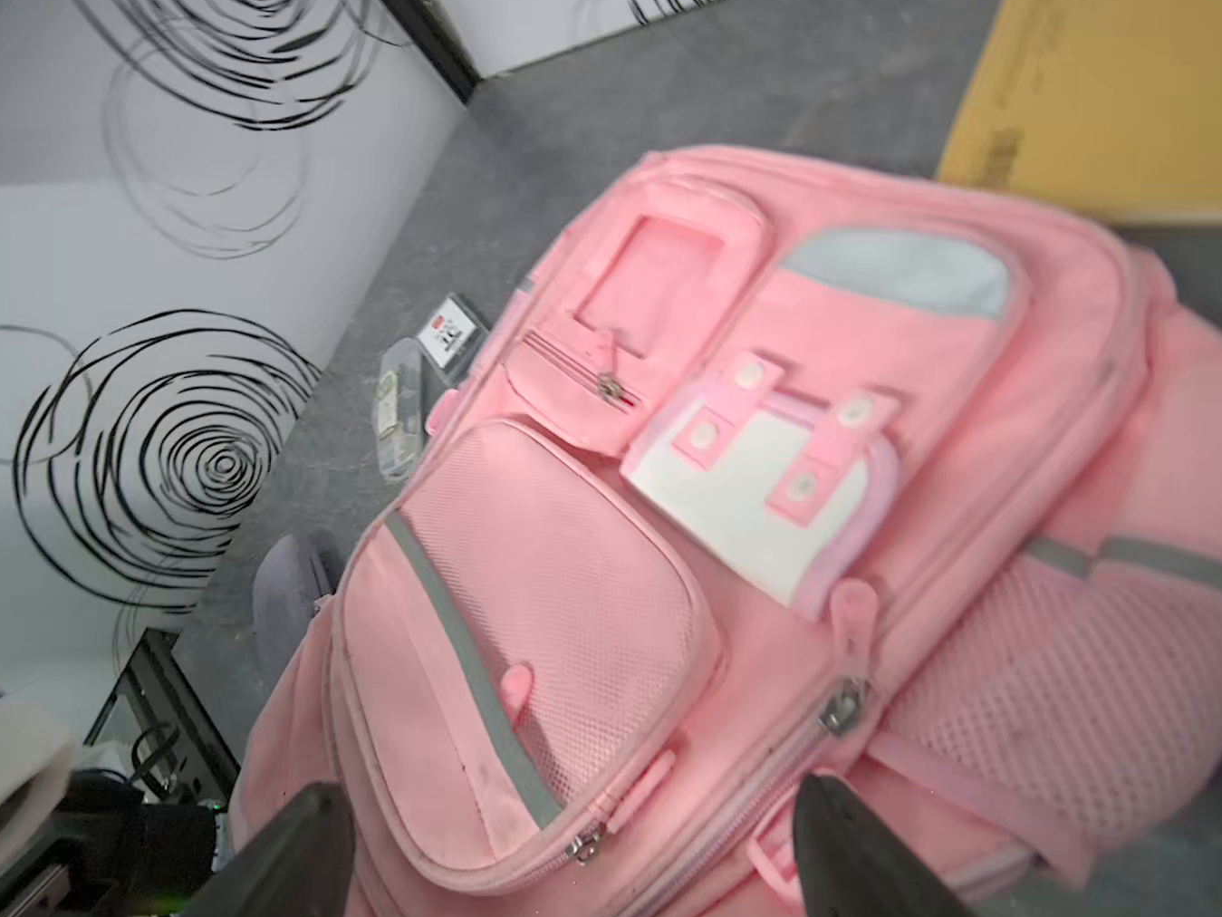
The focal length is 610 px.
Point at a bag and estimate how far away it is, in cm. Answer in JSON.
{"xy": [858, 497], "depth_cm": 21.5}
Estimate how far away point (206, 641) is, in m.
0.59
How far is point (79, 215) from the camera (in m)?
0.57
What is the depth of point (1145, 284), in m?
0.20
